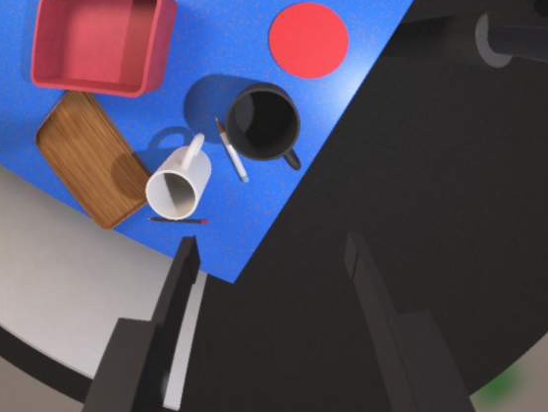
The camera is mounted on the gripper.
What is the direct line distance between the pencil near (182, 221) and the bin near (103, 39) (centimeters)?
30.3
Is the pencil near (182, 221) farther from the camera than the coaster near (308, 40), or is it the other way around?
pencil
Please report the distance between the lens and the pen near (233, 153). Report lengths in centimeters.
38.8
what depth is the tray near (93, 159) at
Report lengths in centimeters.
39.1
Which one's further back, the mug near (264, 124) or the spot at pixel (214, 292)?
spot at pixel (214, 292)
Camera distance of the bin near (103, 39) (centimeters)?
30.5
